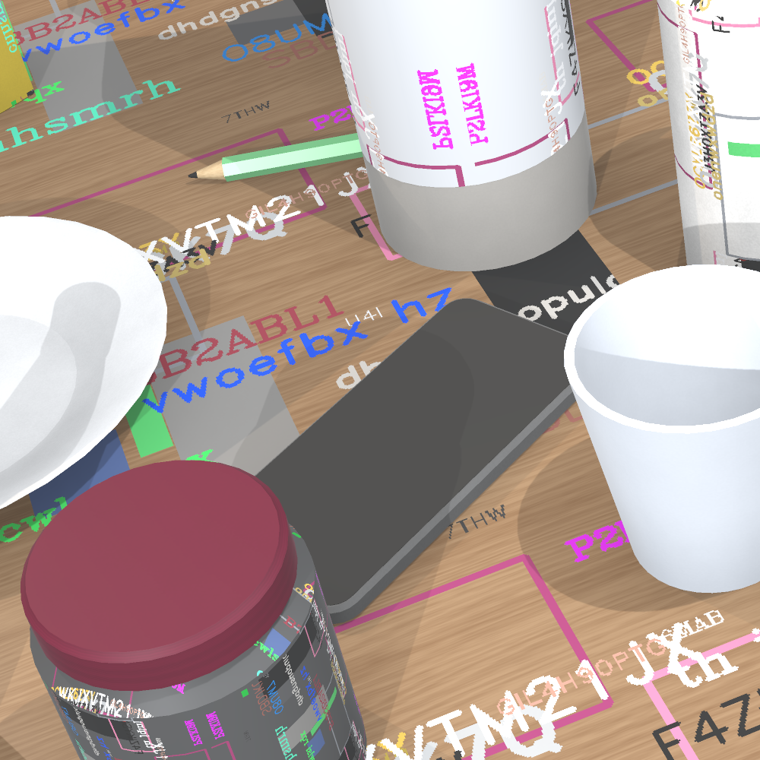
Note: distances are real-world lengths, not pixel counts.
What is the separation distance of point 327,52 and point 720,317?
341mm

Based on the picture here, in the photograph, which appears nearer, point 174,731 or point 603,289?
point 174,731

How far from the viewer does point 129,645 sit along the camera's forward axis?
484 mm

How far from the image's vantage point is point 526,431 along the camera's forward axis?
649 millimetres

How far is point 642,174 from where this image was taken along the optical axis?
759 mm

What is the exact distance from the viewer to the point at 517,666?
0.58 meters

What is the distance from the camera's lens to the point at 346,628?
0.61 metres

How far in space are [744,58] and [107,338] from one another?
265 mm

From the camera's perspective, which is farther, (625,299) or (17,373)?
(17,373)

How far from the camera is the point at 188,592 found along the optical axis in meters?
0.49

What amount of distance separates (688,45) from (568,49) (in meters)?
0.09

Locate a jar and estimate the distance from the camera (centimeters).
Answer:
(187, 623), 48.6 centimeters

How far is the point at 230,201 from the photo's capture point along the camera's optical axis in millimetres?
801

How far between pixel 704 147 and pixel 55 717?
0.929 ft

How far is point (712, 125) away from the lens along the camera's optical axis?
2.075ft

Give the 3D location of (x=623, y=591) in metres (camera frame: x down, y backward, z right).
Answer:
(0.066, -0.596, 0.076)

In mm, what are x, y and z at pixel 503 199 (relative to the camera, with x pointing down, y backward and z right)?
(-67, -711, 46)
